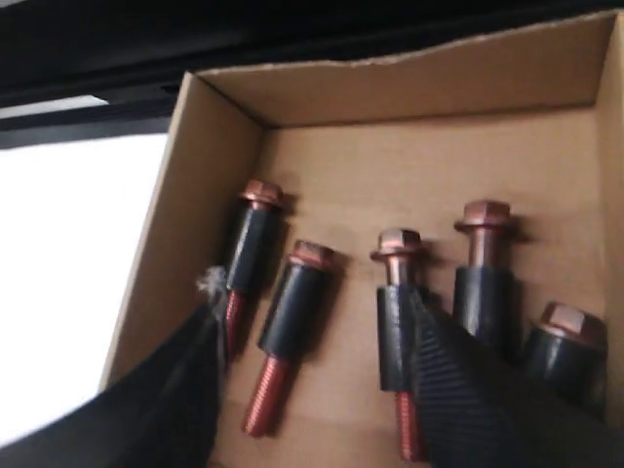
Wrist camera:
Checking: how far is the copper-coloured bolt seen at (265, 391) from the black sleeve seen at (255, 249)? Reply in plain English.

Around 53 millimeters.

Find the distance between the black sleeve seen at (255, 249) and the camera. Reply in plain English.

Roughly 190 millimeters from the viewpoint.

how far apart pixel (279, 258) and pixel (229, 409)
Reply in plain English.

It's about 100 millimeters.

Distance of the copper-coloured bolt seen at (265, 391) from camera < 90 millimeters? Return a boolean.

false

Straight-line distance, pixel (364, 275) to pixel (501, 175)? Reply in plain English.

The distance is about 62 millimeters.

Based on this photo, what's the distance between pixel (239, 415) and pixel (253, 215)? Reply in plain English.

Approximately 78 millimeters.

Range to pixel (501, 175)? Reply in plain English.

Approximately 173 millimeters.

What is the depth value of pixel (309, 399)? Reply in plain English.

Somewhere near 175 millimeters.

